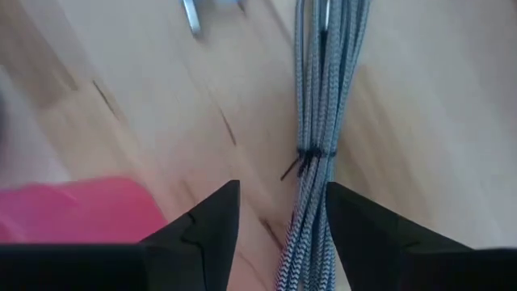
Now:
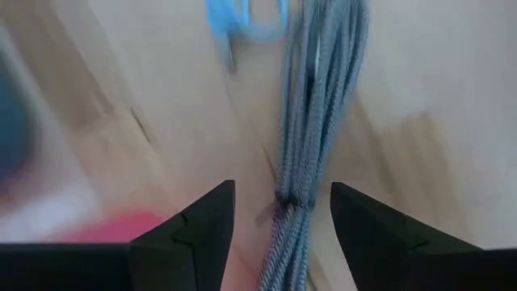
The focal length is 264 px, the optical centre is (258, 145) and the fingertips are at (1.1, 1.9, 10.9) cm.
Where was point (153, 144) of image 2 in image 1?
[118, 116]
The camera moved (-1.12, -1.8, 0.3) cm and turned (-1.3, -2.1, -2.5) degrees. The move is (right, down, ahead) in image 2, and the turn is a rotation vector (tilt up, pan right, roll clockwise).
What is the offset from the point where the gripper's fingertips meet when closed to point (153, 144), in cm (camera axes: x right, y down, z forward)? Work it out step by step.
Same point in image 1: (118, 116)
Lens distortion: small
Without the rotation = (118, 116) rotated by (1.3, 2.1, 2.5) degrees = (131, 105)
Shift in y = 105 - 144 = -39 px
Pixels from centre = 105 - 145 = -40 px
Depth = (focal length * move down - pixels from centre * move ahead) / shift = (264 * (-1.8) - (-40) * 0.3) / (-39) = (-475.2 - (-12)) / (-39) = -463.2 / (-39) = 11.9 cm
Right of the camera = (x - centre x) * depth / focal length = (153 - 258) * 11.9 / 264 = -4.7 cm
Down from the camera = (y - centre y) * depth / focal length = (144 - 145) * 11.9 / 264 = 0.0 cm
Offset = (right, down, depth) - fingertips = (-4.7, 0.0, 11.9) - (1.1, 1.9, 10.9) = (-5.8, -1.9, 1.0) cm
Between the fingers? no
